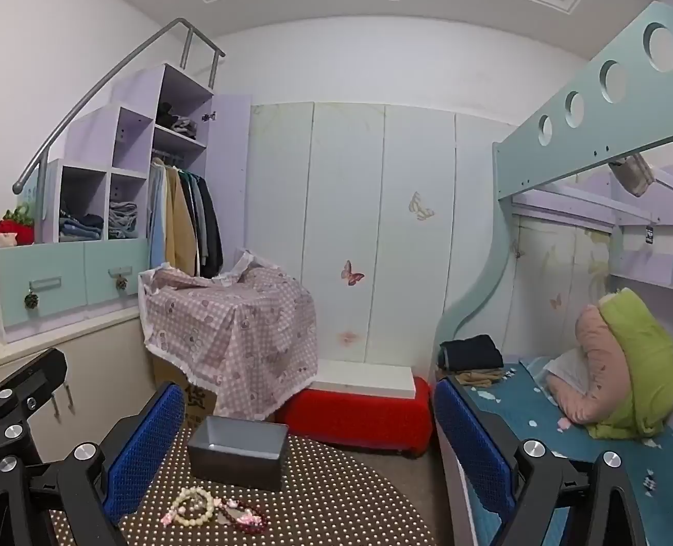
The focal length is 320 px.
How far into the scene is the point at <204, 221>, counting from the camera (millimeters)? Roughly 1570mm.
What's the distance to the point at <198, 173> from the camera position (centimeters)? Somewhere near 171.4cm.
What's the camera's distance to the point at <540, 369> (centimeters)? 142.8cm or so.
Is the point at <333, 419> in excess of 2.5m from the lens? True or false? false
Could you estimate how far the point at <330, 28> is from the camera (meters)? Approximately 1.647m.
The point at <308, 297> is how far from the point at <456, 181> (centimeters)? Approximately 102.1cm.
